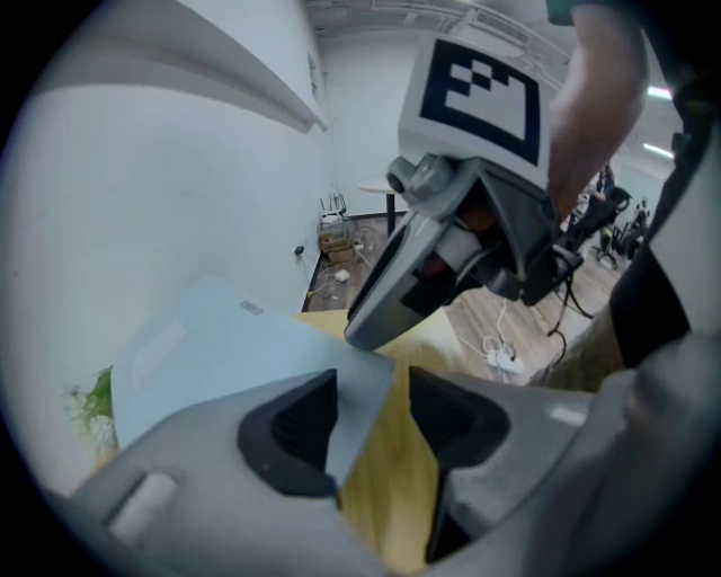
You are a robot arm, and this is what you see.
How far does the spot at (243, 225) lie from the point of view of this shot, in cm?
Depth: 60.3 cm.
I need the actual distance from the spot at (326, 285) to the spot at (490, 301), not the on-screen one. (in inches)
Close to 52.8 in.
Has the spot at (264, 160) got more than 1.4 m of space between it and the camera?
No
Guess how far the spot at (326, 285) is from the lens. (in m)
It's 1.412 m away.
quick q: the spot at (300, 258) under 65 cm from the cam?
No
